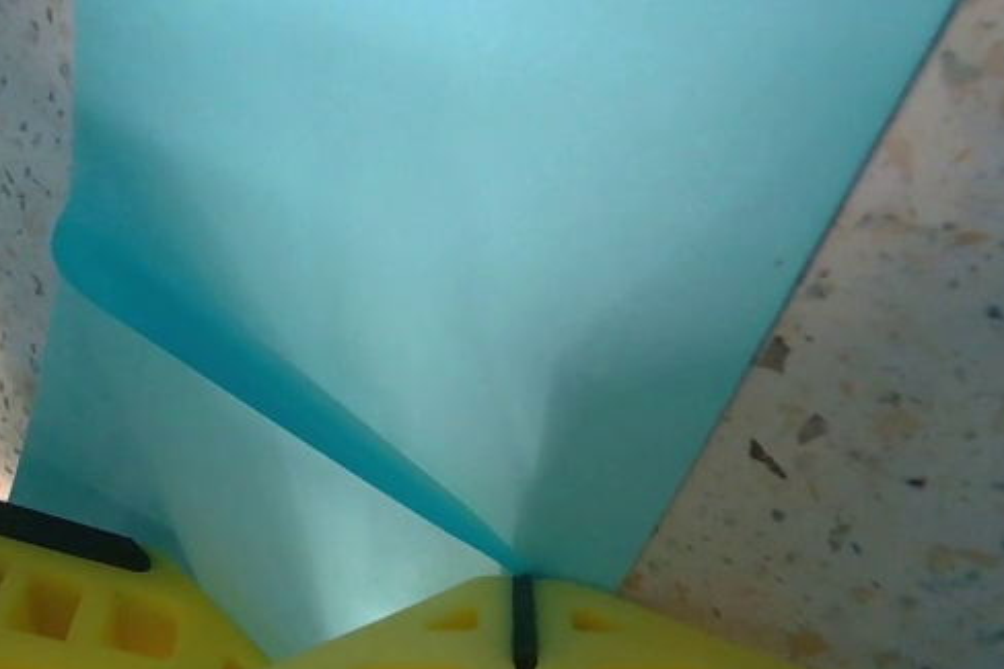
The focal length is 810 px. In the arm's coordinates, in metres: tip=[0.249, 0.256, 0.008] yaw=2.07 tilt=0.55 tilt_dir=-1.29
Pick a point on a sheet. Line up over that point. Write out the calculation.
Sheet: at (533, 126)
Where the gripper would land: (531, 611)
Error right in the picture: about 0.002 m
Error up in the picture: about 0.055 m
Picture right, in the arm's axes = (cos(yaw), sin(yaw)) = (cos(2.07), sin(2.07)) = (-0.479, 0.878)
Picture up, in the arm's axes = (-sin(yaw), cos(yaw)) = (-0.878, -0.479)
Move = error right * picture right + error up * picture up = 0.002 * (-0.479, 0.878) + 0.055 * (-0.878, -0.479) = (-0.049, -0.025) m
Goal = tip + move = (0.249, 0.256) + (-0.049, -0.025) = (0.200, 0.231) m
Length of the move = sqrt((-0.049)^2 + (-0.025)^2) = 0.055 m
Lined up before moving (within 0.02 m)? 0.055 >= 0.02, so no
